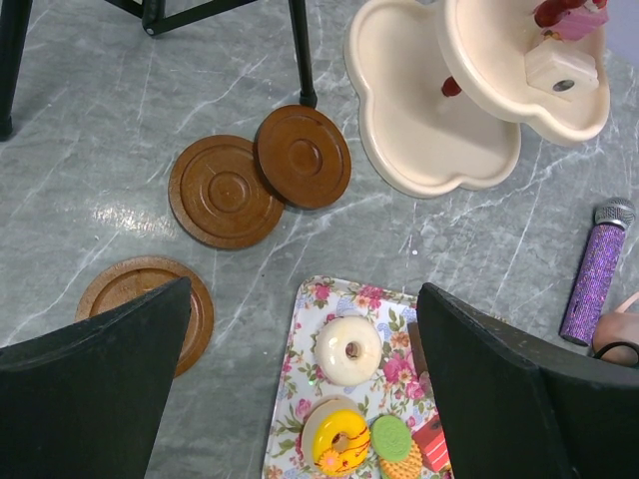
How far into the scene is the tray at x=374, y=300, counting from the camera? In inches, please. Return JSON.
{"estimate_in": 17.0}
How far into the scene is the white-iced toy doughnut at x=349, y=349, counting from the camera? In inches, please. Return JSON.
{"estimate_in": 15.7}
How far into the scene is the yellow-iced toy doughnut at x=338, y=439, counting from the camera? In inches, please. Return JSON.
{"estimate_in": 15.1}
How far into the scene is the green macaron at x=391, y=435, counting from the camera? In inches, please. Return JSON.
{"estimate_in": 15.8}
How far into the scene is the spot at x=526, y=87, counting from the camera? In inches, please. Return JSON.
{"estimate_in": 14.4}
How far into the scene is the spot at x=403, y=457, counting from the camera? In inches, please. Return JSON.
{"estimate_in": 15.4}
